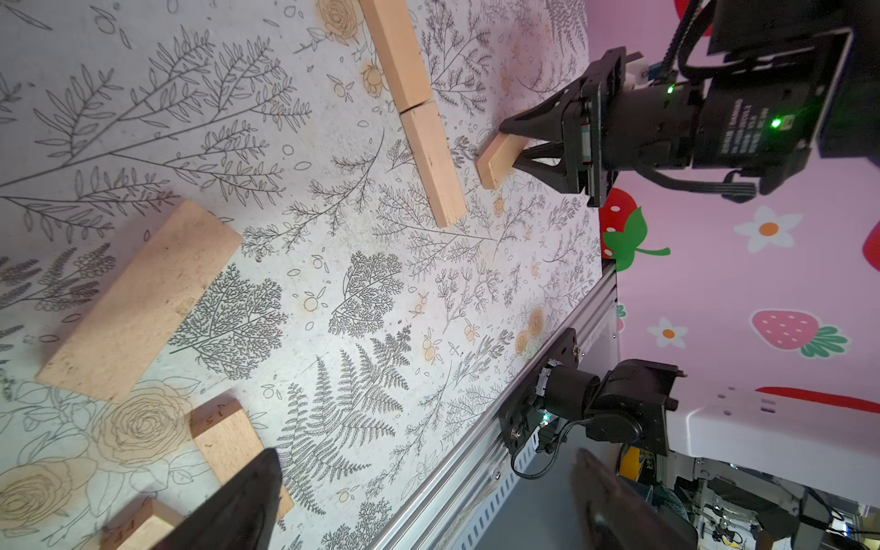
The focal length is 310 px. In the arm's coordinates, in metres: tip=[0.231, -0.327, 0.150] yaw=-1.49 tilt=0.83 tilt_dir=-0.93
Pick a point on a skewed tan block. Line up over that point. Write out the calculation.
Skewed tan block: at (99, 363)
Spot straight below the gripper: (282, 360)
Gap right in the image ≈ -0.078 m
Gap up in the image ≈ 0.016 m
Image right, in the arm's axes = (cos(yaw), sin(yaw)) = (cos(-1.49), sin(-1.49)) = (0.081, -0.997)
Image up, in the arm's axes = (-sin(yaw), cos(yaw)) = (0.997, 0.081)
Move = gap right × image right + gap up × image up = -0.078 × (0.081, -0.997) + 0.016 × (0.997, 0.081) = (0.010, 0.079) m
Goal = tip + move = (0.231, -0.327) + (0.010, 0.079) = (0.241, -0.248) m
Length of the move = √(0.010² + 0.079²) = 0.080 m
Already lined up (within 0.02 m)? 0.080 ≥ 0.02, so no
